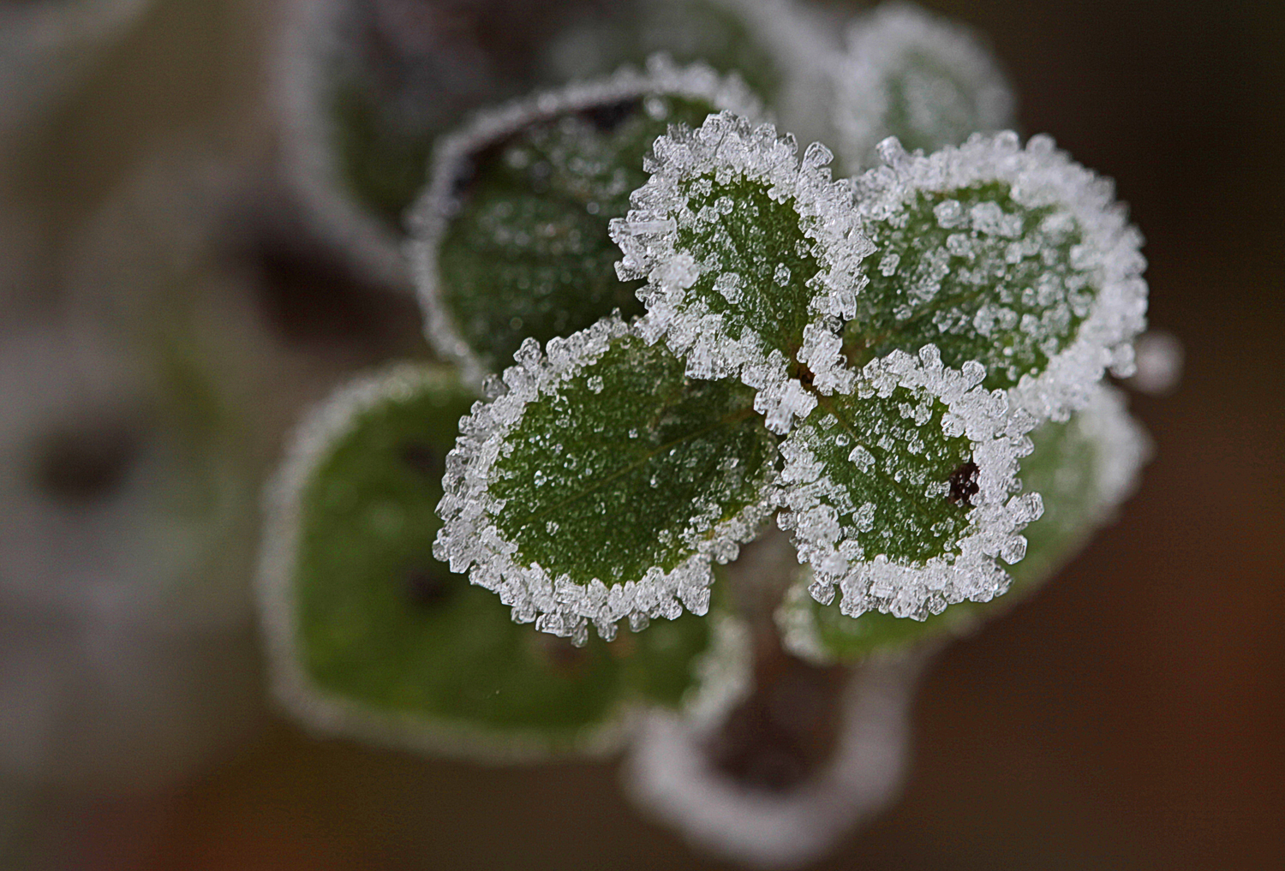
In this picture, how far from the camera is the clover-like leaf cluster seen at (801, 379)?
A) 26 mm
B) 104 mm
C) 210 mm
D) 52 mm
D
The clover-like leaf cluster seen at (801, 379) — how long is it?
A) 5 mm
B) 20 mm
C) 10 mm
B
